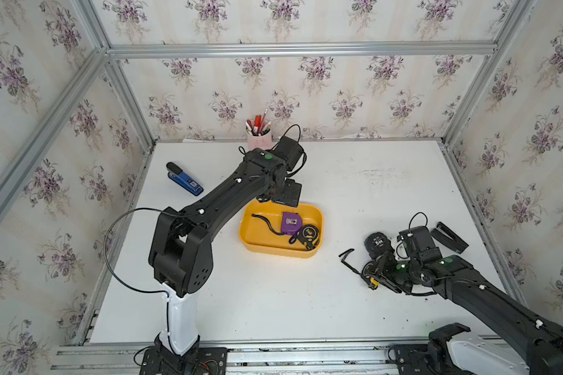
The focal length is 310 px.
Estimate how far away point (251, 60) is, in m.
1.022
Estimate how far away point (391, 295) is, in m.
0.857
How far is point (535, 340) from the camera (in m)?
0.440
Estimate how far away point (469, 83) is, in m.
1.076
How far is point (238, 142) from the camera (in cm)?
126.0
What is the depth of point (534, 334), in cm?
44.7
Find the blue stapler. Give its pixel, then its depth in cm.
(178, 176), 108.0 cm
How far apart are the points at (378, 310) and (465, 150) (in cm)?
71.7
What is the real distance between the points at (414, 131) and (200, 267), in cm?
104.4
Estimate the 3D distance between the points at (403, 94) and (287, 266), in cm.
72.6
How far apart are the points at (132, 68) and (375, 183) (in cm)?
90.1
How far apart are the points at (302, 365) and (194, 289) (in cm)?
41.1
